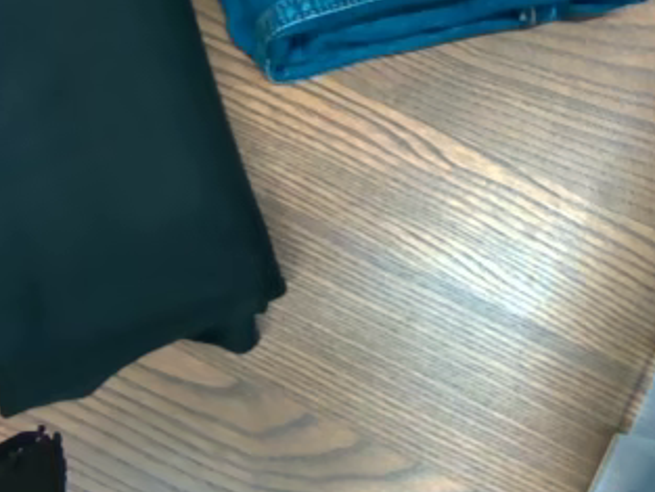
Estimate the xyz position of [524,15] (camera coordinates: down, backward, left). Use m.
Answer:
(-0.120, -0.343, -0.103)

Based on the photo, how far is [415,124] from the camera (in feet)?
1.178

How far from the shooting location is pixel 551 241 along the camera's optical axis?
1.159 ft

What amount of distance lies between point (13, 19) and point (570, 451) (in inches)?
13.47

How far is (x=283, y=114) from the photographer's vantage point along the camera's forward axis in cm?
36.1

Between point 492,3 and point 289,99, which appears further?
point 289,99

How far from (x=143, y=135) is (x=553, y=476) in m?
0.264

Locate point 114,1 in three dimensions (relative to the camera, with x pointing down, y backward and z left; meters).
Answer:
(-0.113, -0.321, 0.098)

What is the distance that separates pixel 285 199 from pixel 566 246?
5.92 inches

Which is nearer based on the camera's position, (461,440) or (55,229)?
(55,229)

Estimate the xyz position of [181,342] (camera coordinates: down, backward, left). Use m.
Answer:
(0.049, -0.354, 0.073)

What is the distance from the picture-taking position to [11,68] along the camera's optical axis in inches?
12.52

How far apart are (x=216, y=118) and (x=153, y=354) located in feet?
0.404

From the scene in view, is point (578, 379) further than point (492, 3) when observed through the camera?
Yes

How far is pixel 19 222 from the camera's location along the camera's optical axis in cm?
31.4

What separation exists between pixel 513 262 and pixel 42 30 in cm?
25.4

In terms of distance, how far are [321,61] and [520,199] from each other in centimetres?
12.7

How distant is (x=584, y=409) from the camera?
347mm

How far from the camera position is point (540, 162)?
0.356 metres

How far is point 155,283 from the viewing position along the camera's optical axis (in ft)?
1.020

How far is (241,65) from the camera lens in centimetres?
36.3
